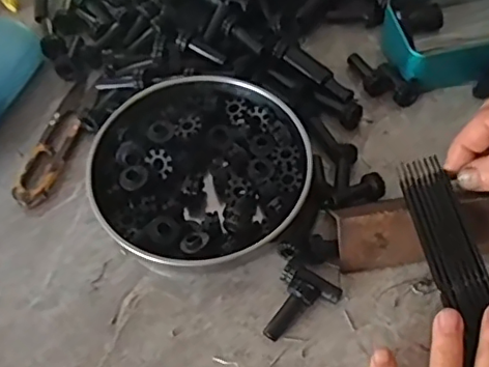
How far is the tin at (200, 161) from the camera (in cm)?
38.0
